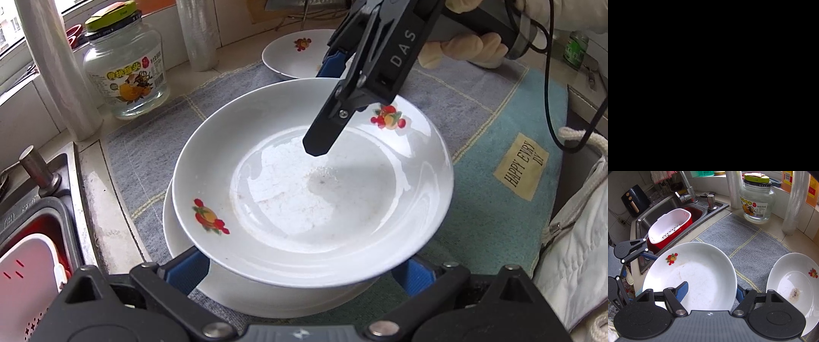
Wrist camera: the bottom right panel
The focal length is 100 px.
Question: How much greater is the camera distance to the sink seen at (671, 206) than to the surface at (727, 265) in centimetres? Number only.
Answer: 55.2

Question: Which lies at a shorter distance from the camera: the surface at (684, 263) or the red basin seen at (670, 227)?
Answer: surface at (684, 263)

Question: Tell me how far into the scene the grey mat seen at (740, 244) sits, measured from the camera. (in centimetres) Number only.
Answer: 24.3

